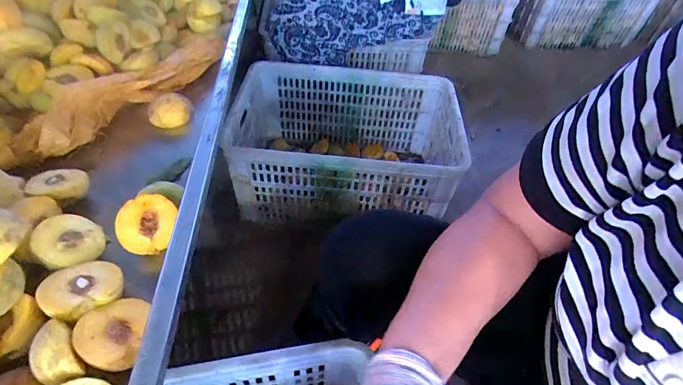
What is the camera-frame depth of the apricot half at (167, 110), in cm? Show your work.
Edges: (147, 110), (193, 110)
Physical span across the line of sight ≈ 7.2 cm
Span in pixels = 193 - 147 = 46 px
Focal length ≈ 370 px
Depth = focal length × physical span / span in pixels = 370 × 7.2 / 46 = 57.9 cm
